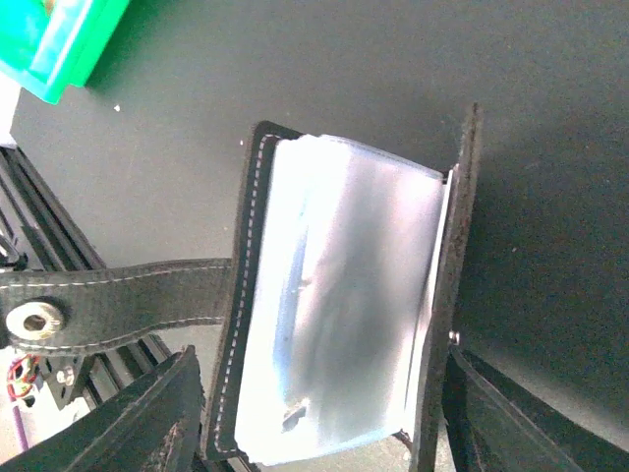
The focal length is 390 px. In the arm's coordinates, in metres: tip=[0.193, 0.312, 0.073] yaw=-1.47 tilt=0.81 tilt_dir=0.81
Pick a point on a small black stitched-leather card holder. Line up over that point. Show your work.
Small black stitched-leather card holder: at (350, 231)
Where the gripper would land: (357, 359)
Offset right in the image ≈ 0.003 m
Offset up in the image ≈ 0.036 m
Image right, in the arm's axes = (cos(yaw), sin(yaw)) = (cos(-1.47), sin(-1.47)) = (0.101, -0.995)
Image up, in the arm's axes = (-sin(yaw), cos(yaw)) = (0.995, 0.101)
Move = offset right × image right + offset up × image up = 0.003 × (0.101, -0.995) + 0.036 × (0.995, 0.101) = (0.036, 0.001) m
New position = tip + move = (0.193, 0.312) + (0.036, 0.001) = (0.229, 0.313) m
Distance to move = √(0.036² + 0.001²) = 0.036 m
Lined up before moving (within 0.02 m)? 0.036 ≥ 0.02, so no
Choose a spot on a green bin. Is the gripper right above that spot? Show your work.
Green bin: at (51, 53)
Where the gripper would land: (357, 359)
Offset right in the image ≈ -0.273 m
Offset up in the image ≈ 0.202 m
Image right, in the arm's axes = (cos(yaw), sin(yaw)) = (cos(-1.47), sin(-1.47)) = (0.101, -0.995)
Image up, in the arm's axes = (-sin(yaw), cos(yaw)) = (0.995, 0.101)
Move = offset right × image right + offset up × image up = -0.273 × (0.101, -0.995) + 0.202 × (0.995, 0.101) = (0.173, 0.292) m
New position = tip + move = (0.193, 0.312) + (0.173, 0.292) = (0.366, 0.604) m
Distance to move = √(0.173² + 0.292²) = 0.339 m
Lined up (within 0.02 m)? 0.339 ≥ 0.02, so no
